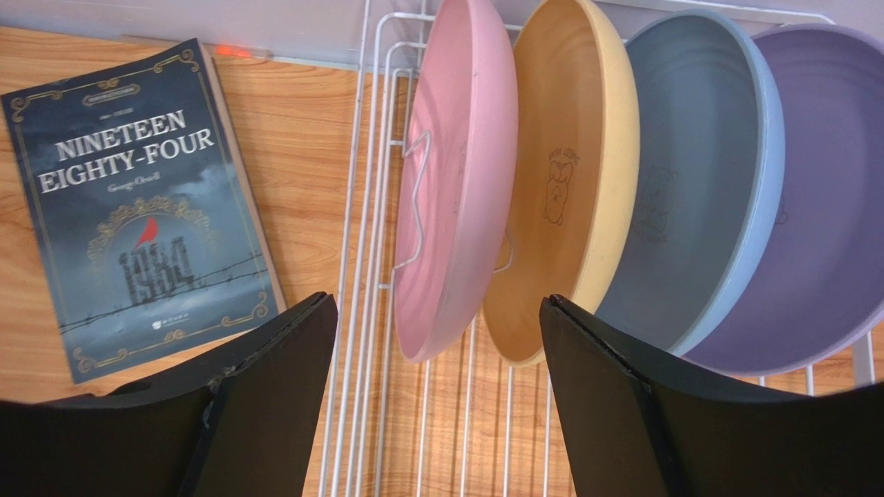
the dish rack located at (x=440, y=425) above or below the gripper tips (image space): below
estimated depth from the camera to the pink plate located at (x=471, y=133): 15.1 centimeters
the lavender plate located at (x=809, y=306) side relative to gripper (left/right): right
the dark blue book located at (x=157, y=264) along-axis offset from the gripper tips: 10.3 centimeters
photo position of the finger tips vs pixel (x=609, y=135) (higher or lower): lower
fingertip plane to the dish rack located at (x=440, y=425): 2.7 centimeters
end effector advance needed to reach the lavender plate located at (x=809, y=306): 3.2 centimeters
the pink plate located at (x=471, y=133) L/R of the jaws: right
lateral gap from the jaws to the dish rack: right: 0.4 centimeters
